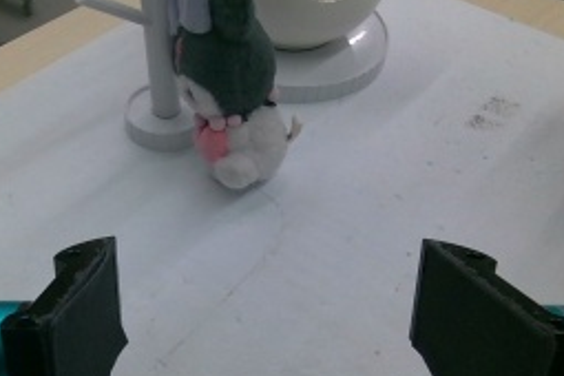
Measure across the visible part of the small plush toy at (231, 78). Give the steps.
Actual size ≈ 5.5 cm
Edge pixels: (181, 96), (275, 63)
Size in the image = √((275 - 181)² + (96 - 63)²) = 100 px
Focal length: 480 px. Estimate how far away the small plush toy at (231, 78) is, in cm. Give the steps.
Distance from the camera = focal length × actual size / size in the image = 480 × 5.5 / 100 = 26.4 cm
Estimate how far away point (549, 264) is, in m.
0.284
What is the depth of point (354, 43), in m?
0.387
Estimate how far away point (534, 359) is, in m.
0.070
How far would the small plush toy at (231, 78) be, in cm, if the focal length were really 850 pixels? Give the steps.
Distance from the camera = focal length × actual size / size in the image = 850 × 5.5 / 100 = 46.8 cm
